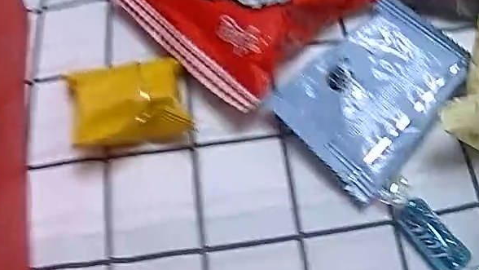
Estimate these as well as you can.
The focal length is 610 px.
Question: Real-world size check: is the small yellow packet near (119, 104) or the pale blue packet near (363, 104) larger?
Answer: The pale blue packet.

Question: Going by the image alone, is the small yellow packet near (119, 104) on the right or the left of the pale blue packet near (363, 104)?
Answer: Left.

